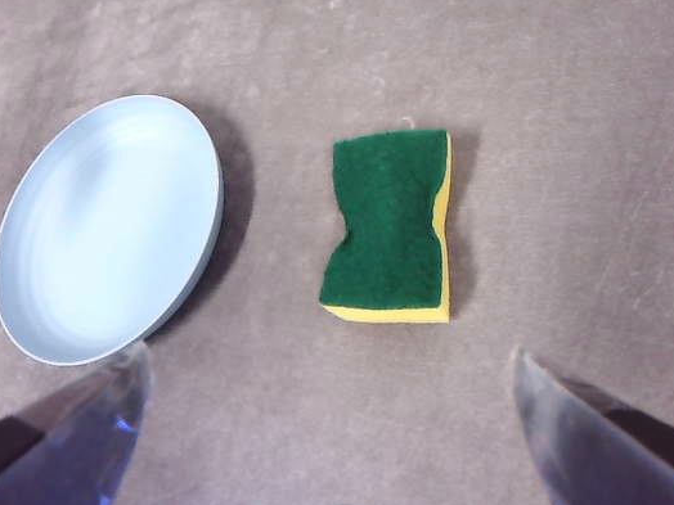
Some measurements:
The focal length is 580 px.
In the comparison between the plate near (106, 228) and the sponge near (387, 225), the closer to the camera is the sponge.
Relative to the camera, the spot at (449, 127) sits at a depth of 34.3 cm.
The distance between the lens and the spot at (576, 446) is 9.8 cm.
